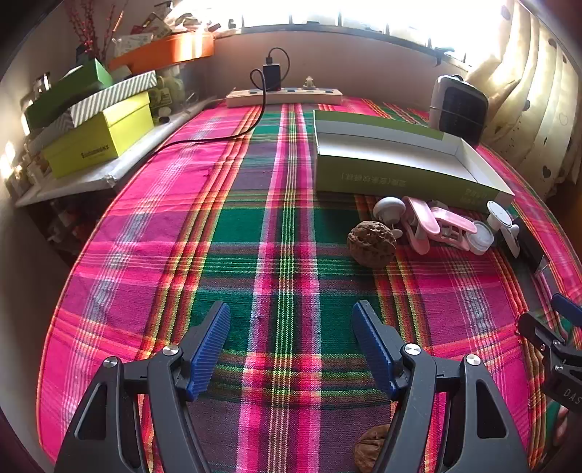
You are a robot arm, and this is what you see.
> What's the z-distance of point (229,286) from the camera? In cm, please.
Somewhere near 12.7 cm.
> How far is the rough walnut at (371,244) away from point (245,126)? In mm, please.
I get 280 mm.
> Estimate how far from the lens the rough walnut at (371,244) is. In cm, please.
12.5 cm, roughly.
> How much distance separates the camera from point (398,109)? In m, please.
Its depth is about 0.443 m.
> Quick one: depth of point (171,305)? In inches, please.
4.6 in, roughly.
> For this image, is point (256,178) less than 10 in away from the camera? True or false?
true
